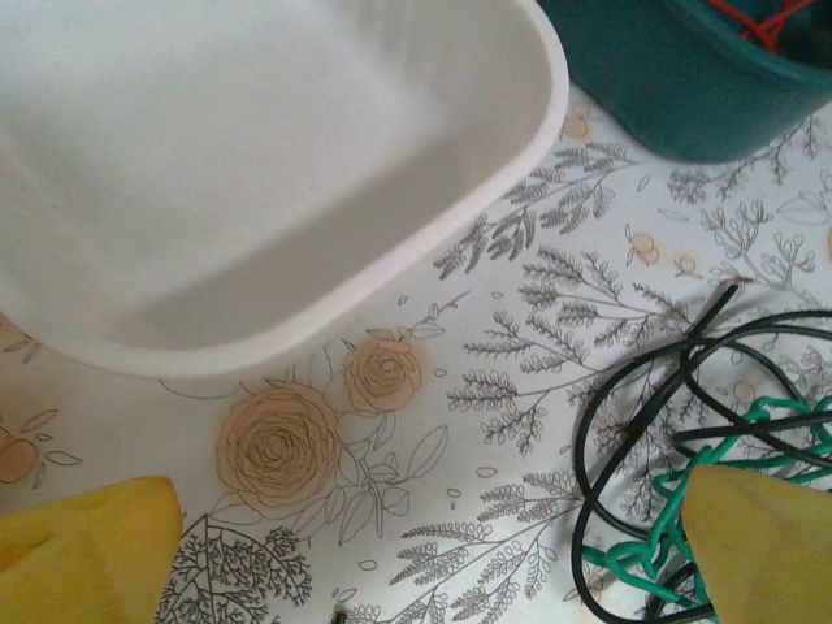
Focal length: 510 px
1. Please say whether the dark teal plastic tub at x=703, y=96 lies to the right of the robot's hand. Write 1 for yes and 0 for no.
1
2. how far in front of the tool tip is the dark teal plastic tub, along the approach
5.1 inches
